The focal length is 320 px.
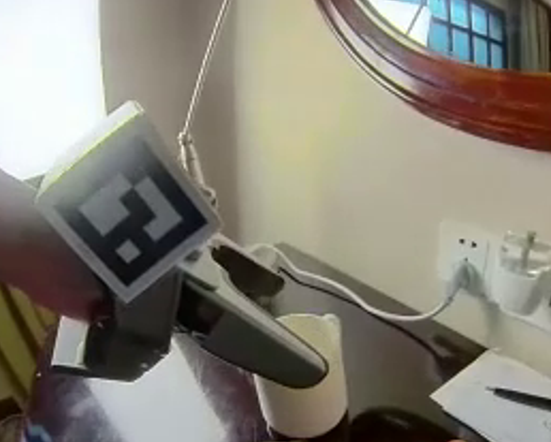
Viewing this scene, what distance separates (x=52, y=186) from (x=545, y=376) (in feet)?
1.453

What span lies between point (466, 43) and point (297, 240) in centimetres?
52.8

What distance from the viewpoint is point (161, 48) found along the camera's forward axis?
3.017 ft

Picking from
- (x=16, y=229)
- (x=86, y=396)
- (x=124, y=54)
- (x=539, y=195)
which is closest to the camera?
(x=16, y=229)

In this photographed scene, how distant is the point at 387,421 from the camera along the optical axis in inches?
10.08

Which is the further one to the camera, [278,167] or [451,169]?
[278,167]

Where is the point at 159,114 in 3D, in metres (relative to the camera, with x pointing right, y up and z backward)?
(-0.349, 0.325, -0.954)

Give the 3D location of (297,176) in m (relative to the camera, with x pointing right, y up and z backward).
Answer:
(0.047, 0.096, -0.686)

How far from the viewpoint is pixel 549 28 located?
0.208m

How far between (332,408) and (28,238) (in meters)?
0.256

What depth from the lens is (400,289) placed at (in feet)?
1.508

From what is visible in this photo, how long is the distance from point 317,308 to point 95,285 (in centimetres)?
37.0

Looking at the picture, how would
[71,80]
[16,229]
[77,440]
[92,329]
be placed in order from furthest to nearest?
[71,80] > [77,440] > [92,329] > [16,229]

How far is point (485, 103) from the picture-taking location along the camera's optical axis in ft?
0.897

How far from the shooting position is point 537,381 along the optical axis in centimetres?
24.3

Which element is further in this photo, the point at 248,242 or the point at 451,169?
the point at 248,242

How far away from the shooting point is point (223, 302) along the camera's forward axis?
0.173 meters

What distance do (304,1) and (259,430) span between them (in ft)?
2.189

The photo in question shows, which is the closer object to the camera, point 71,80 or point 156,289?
point 156,289

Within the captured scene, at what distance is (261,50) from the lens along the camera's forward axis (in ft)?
2.392

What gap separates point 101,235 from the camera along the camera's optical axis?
5.49 inches

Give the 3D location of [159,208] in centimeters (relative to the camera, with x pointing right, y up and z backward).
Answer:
(-5.3, 0.7, -14.4)

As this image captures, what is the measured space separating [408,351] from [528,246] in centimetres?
19.0
